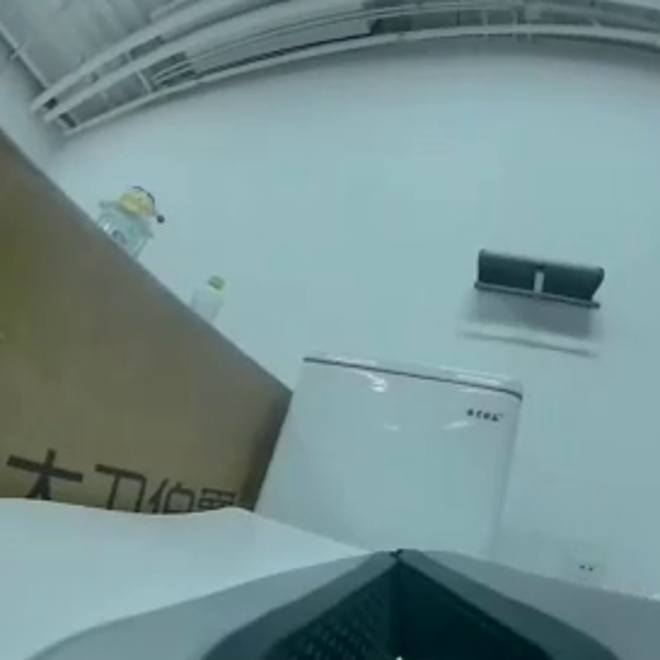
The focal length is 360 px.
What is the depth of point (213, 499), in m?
0.481
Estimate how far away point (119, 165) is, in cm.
173.1
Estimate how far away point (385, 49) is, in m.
1.581
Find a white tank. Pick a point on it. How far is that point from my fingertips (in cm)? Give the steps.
Where the fingertips would meet: at (411, 544), depth ≈ 11.0 cm
White tank: at (388, 455), depth ≈ 51.4 cm
Ahead = object depth - fingertip depth = 51.4 - 11.0 = 40.4 cm
Right of the fingertips ≈ -0.6 cm
Down from the fingertips ≈ 6.0 cm
Straight-line distance = sqrt(ahead^2 + right^2 + down^2) = sqrt(40.4^2 + (-0.6)^2 + 6.0^2) = 40.8 cm
